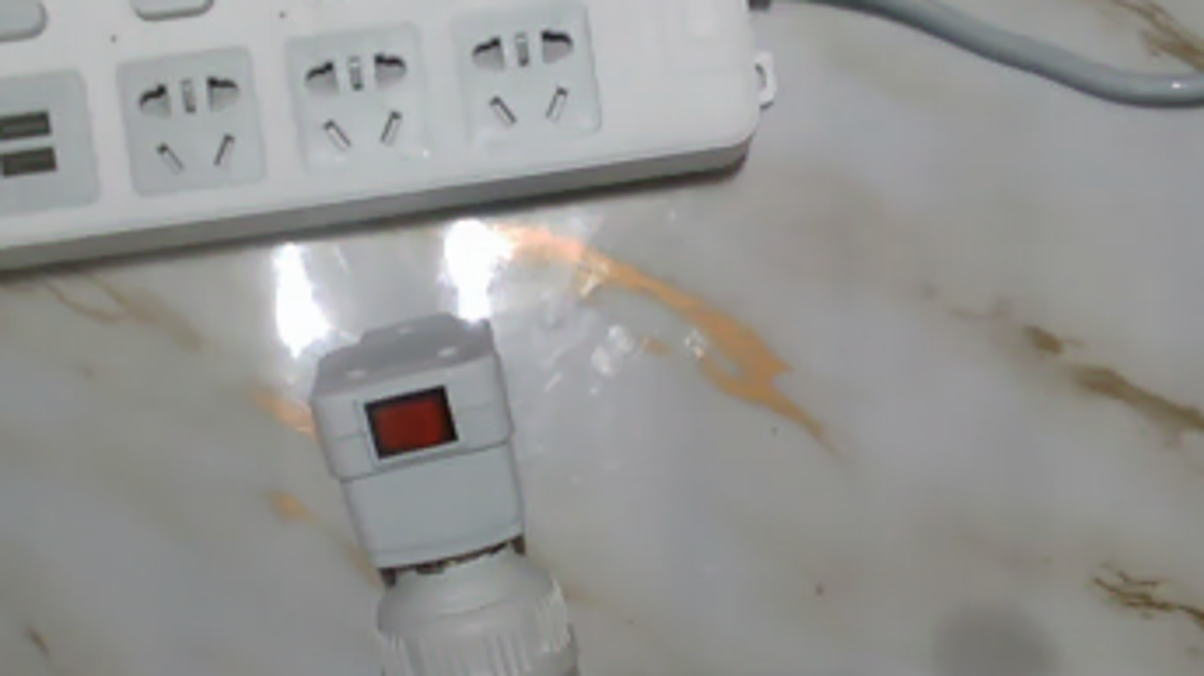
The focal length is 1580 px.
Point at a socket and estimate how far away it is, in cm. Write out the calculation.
Position in the image: (190, 92)
Edges: (124, 132), (259, 113)
Size in the image = sqrt((259 - 124)**2 + (132 - 113)**2) = 136 px
True size ~ 3.3 cm
Depth = focal length * true size / size in the image = 1580 * 3.3 / 136 = 38.3 cm
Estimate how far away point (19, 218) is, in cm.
39.0
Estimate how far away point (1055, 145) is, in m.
0.423
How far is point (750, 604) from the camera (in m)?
0.426
